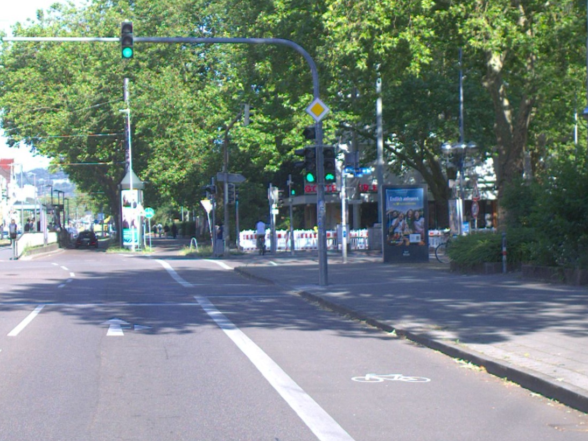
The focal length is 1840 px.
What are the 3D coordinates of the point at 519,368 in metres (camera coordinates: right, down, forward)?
(2.39, 1.56, 19.63)

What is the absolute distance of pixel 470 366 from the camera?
21.4 metres

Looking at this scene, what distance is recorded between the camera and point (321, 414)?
1602 cm

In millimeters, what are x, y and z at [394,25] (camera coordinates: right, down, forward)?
(2901, -5572, 53315)

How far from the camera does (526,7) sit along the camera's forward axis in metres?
52.8

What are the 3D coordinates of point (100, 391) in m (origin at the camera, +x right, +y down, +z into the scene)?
(-1.89, 1.66, 17.95)

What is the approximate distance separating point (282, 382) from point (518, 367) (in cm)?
256

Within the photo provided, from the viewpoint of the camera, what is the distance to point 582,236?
3651 cm

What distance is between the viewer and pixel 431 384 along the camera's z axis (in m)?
19.1

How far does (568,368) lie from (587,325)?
6.59 meters

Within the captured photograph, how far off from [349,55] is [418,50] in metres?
5.46

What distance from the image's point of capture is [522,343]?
76.3 ft

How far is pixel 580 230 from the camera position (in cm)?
3640

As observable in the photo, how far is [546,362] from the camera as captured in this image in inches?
800

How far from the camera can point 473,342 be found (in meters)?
23.9
